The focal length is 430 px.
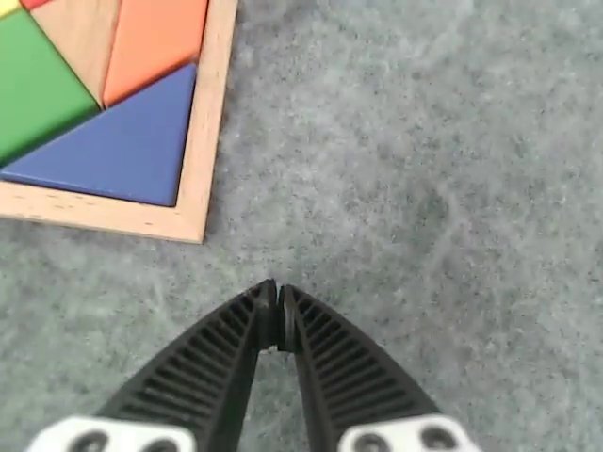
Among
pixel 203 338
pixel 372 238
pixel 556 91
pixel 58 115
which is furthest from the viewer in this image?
pixel 556 91

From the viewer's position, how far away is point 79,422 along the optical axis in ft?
0.242

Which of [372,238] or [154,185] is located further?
[372,238]

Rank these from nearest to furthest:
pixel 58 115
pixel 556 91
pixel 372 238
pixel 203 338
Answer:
pixel 203 338, pixel 58 115, pixel 372 238, pixel 556 91

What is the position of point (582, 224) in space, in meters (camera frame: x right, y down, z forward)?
(0.116, 0.002, 0.174)

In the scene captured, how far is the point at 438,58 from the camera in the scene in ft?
0.561

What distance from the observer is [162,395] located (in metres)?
0.084

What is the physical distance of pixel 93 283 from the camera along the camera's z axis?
13.1 centimetres

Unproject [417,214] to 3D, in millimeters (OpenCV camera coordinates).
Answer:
(45, -2, 159)

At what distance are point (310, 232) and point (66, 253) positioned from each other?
7.7cm

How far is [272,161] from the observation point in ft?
0.489

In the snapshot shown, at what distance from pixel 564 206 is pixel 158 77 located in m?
0.162

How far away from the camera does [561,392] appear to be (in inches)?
6.35

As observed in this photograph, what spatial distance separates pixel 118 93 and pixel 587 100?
0.188 metres

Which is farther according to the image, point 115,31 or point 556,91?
point 556,91

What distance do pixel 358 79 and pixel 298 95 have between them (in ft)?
0.082

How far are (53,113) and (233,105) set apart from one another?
0.055 meters

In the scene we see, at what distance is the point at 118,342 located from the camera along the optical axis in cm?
13.1

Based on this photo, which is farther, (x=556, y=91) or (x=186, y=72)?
(x=556, y=91)

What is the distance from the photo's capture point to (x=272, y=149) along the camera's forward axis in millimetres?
150

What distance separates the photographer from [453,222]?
0.162 metres

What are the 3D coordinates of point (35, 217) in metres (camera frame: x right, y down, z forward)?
(-0.074, -0.001, 0.122)

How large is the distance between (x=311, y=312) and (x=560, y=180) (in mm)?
127
